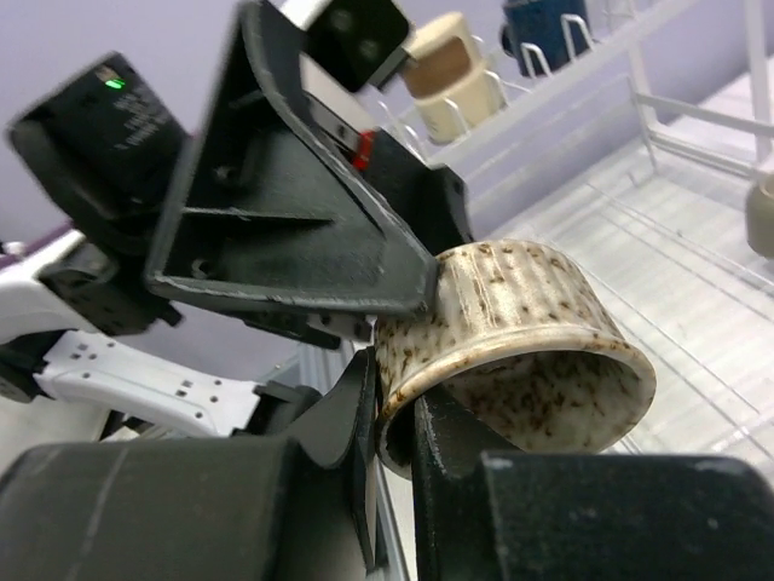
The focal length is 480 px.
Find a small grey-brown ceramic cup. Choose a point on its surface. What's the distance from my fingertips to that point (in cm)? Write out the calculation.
Where the fingertips would meet: pixel (392, 355), depth ~ 14.9 cm
Small grey-brown ceramic cup: pixel (520, 338), depth ~ 9.7 cm
Forward = object depth - fingertip depth = 9.7 - 14.9 = -5.2 cm
Right of the fingertips ~ 2.7 cm
Down from the fingertips ~ -1.0 cm
Distance = sqrt(forward**2 + right**2 + down**2) = sqrt((-5.2)**2 + 2.7**2 + (-1.0)**2) = 5.9 cm
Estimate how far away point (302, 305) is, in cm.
11.5
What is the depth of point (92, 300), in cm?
26.6
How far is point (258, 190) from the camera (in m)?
0.14
